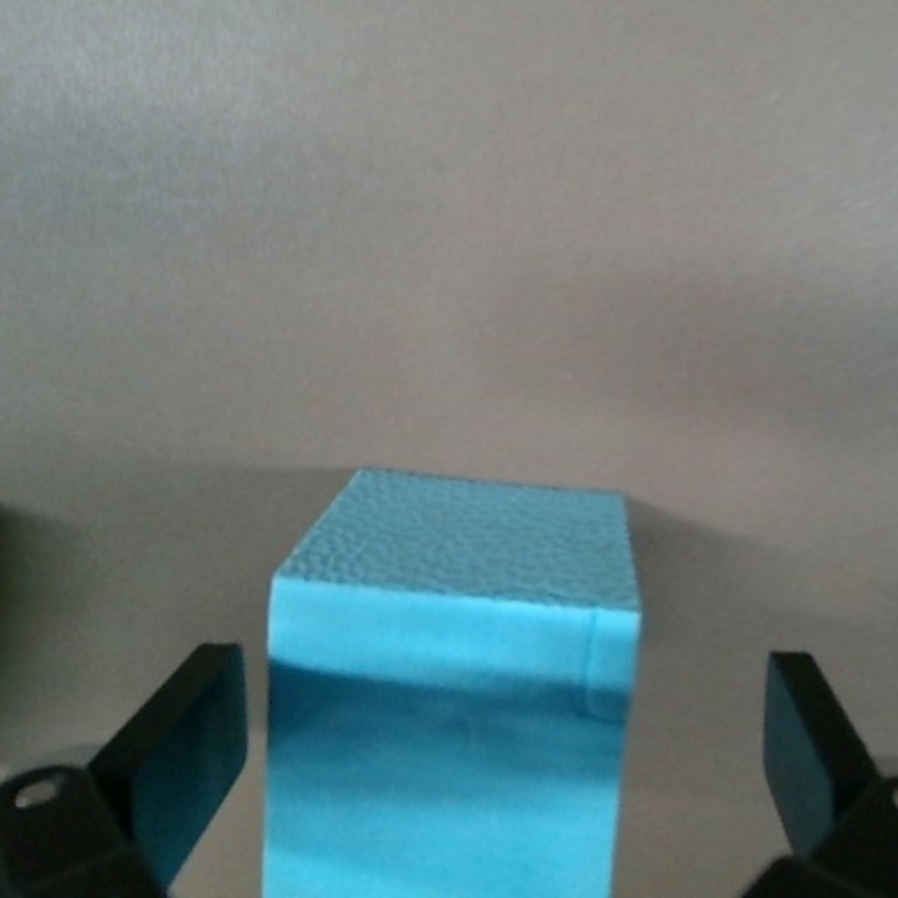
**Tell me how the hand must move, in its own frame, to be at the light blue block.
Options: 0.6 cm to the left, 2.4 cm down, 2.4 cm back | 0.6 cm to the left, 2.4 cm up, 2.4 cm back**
0.6 cm to the left, 2.4 cm up, 2.4 cm back

